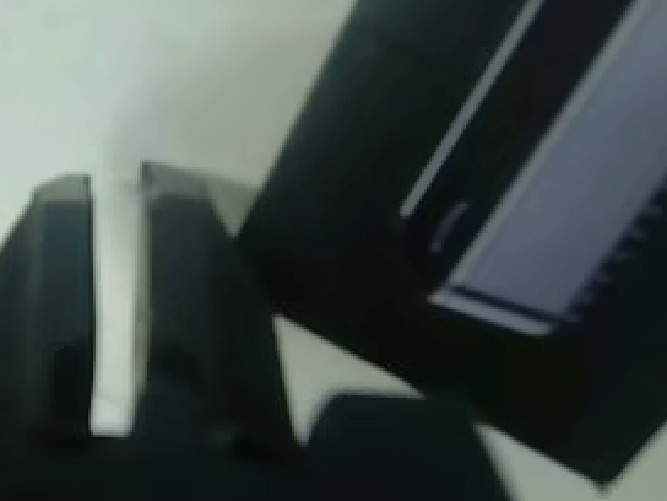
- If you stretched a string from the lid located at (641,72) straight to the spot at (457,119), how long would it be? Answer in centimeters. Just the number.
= 1.9
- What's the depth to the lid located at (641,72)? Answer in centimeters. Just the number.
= 9.4
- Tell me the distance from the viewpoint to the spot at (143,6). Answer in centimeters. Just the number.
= 10.5
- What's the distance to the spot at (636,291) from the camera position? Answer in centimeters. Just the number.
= 10.2
